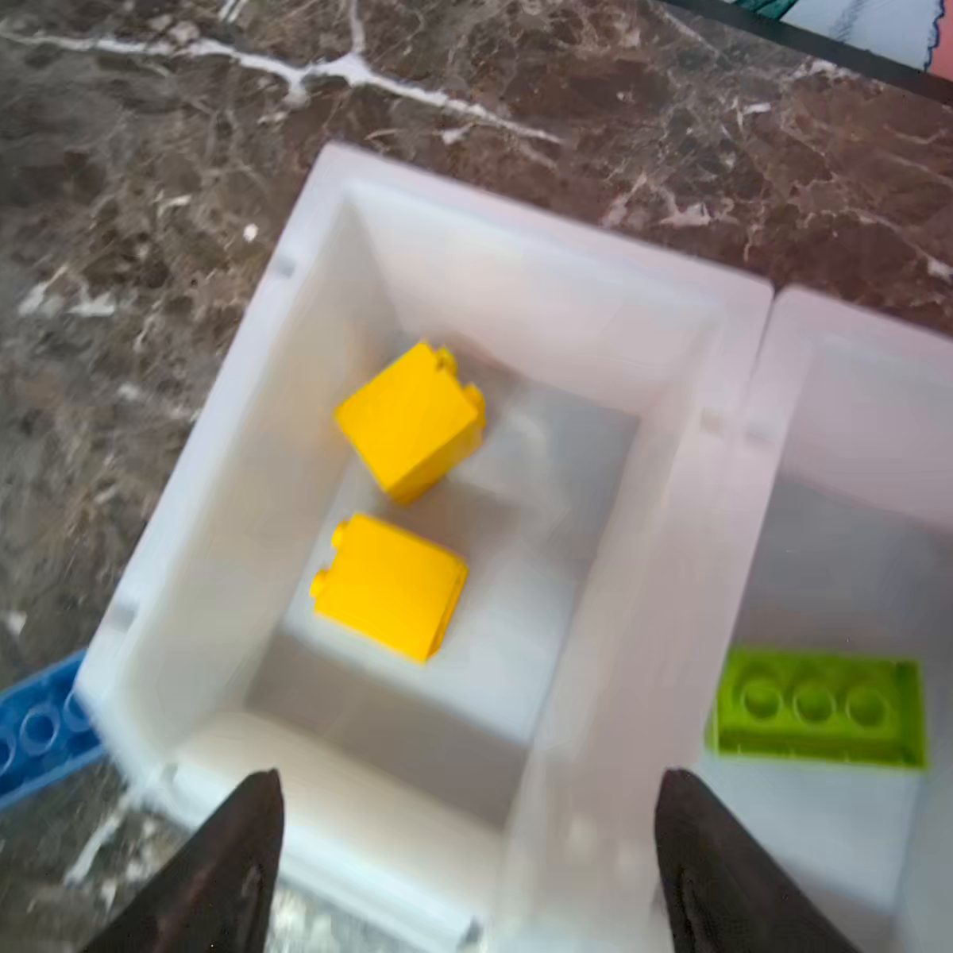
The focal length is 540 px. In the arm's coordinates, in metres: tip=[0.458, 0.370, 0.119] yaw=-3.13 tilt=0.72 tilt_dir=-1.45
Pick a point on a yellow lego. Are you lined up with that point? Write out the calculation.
Yellow lego: at (387, 587)
Where the gripper would land, going straight down: (483, 719)
Offset right in the picture ~ -0.027 m
Offset up in the picture ~ 0.039 m
Picture right, in the arm's axes = (cos(yaw), sin(yaw)) = (cos(-3.13), sin(-3.13)) = (-1.000, -0.012)
Picture up, in the arm's axes = (-sin(yaw), cos(yaw)) = (0.012, -1.000)
Move = offset right * picture right + offset up * picture up = -0.027 * (-1.000, -0.012) + 0.039 * (0.012, -1.000) = (0.027, -0.039) m
Goal = tip + move = (0.458, 0.370) + (0.027, -0.039) = (0.485, 0.331) m
Distance to move = sqrt(0.027**2 + (-0.039)**2) = 0.047 m
Lined up (within 0.02 m)? 0.047 >= 0.02, so no
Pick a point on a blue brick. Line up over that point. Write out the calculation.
Blue brick: at (22, 739)
Where the gripper would land, going straight down: (483, 719)
Offset right in the picture ~ -0.152 m
Offset up in the picture ~ -0.004 m
Picture right, in the arm's axes = (cos(yaw), sin(yaw)) = (cos(-3.13), sin(-3.13)) = (-1.000, -0.012)
Picture up, in the arm's axes = (-sin(yaw), cos(yaw)) = (0.012, -1.000)
Move = offset right * picture right + offset up * picture up = -0.152 * (-1.000, -0.012) + (-0.004) * (0.012, -1.000) = (0.152, 0.006) m
Goal = tip + move = (0.458, 0.370) + (0.152, 0.006) = (0.610, 0.376) m
Distance to move = sqrt(0.152**2 + 0.006**2) = 0.152 m
Lined up before the move (within 0.02 m)? 0.152 >= 0.02, so no
